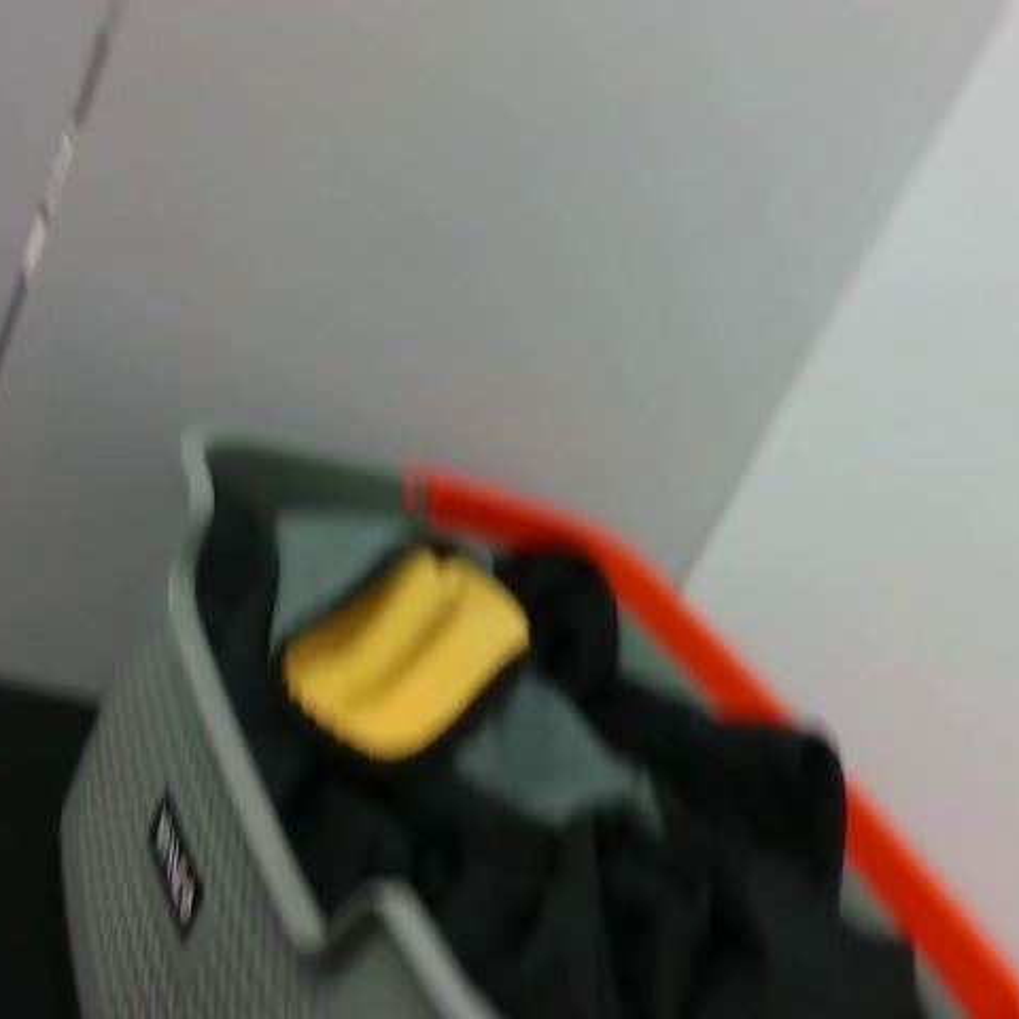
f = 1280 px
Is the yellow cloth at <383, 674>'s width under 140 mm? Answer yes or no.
Yes.
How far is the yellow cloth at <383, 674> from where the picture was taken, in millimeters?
Approximately 494 mm.
